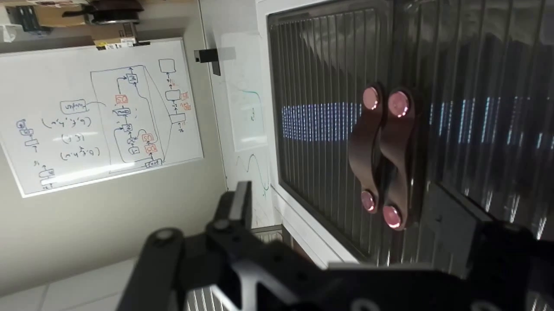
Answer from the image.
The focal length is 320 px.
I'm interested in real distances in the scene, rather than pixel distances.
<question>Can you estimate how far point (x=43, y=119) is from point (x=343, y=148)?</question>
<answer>My estimate is 2.56 m.</answer>
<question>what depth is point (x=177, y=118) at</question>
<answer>Its depth is about 2.56 m.</answer>
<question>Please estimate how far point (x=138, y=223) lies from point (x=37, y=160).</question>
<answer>Best guess: 0.85 m.</answer>
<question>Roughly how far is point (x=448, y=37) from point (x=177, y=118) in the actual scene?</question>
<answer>Close to 2.57 m.</answer>
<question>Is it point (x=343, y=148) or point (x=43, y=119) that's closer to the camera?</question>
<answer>It looks like point (x=343, y=148) is nearer.</answer>
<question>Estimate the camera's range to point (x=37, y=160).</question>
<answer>It's 2.24 m away.</answer>
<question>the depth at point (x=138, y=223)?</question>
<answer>2.64 m.</answer>
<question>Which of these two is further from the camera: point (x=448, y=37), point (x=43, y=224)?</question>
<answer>Point (x=43, y=224), by depth.</answer>
